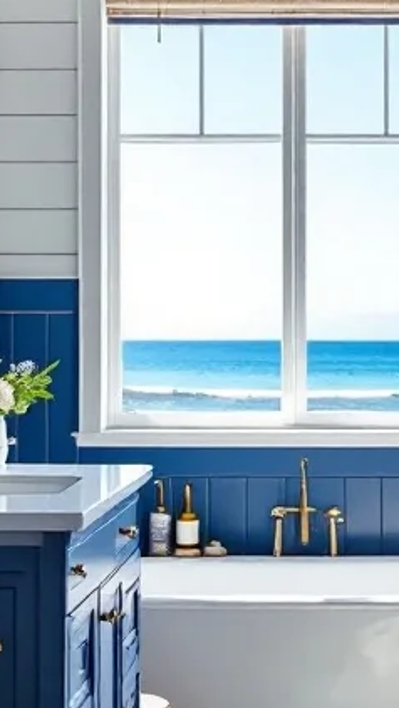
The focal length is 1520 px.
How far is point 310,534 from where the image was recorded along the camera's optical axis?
4.87m

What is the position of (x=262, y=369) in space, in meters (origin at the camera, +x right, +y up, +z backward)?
(0.50, -0.13, -12.09)

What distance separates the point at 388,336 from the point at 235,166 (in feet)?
22.3

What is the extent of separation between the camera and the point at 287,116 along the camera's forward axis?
5.02 metres

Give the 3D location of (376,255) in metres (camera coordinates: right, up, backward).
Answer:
(0.92, 0.51, -7.88)

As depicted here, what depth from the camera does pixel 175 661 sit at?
4.17 m

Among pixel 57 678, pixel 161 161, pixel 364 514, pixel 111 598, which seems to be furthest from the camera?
pixel 161 161

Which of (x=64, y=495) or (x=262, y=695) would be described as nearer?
(x=64, y=495)

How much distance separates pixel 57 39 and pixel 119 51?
23 centimetres

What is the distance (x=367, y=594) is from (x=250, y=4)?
1.94 metres

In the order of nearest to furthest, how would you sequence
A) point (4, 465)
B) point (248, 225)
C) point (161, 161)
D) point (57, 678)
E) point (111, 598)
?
point (57, 678), point (111, 598), point (4, 465), point (248, 225), point (161, 161)

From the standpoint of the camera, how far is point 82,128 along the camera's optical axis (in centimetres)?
493

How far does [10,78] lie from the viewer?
494 centimetres

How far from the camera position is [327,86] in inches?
204

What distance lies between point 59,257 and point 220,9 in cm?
97

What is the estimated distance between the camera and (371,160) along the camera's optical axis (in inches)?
301

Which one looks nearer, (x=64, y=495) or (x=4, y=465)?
(x=64, y=495)

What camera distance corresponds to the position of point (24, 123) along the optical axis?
494cm

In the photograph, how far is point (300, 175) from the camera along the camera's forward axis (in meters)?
5.03

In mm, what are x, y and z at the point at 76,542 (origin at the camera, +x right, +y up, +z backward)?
(-234, -359, -2915)

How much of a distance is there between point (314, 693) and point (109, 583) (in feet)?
3.32

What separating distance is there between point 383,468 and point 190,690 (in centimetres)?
106
